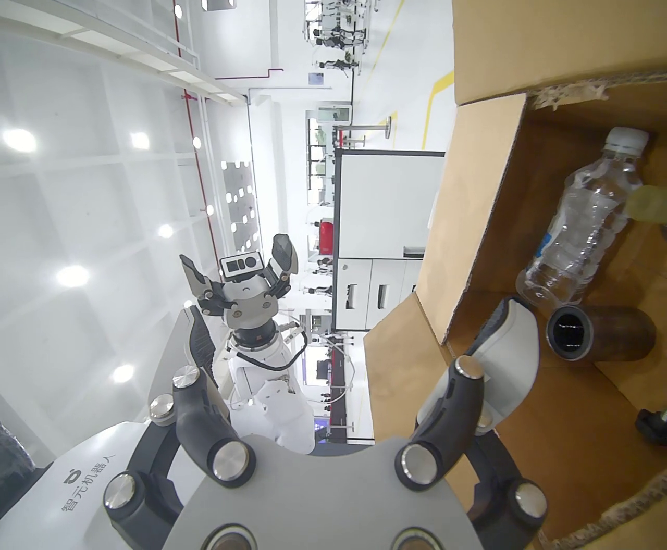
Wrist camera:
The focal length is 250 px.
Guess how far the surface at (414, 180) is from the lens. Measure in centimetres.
81.3 centimetres
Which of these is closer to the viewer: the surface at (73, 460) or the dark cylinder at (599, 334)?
The dark cylinder at (599, 334)
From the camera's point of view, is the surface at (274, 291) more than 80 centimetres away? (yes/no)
No
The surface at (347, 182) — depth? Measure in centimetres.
82.2 centimetres
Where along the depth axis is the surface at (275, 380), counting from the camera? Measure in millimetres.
428 millimetres
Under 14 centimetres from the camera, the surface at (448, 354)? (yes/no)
No
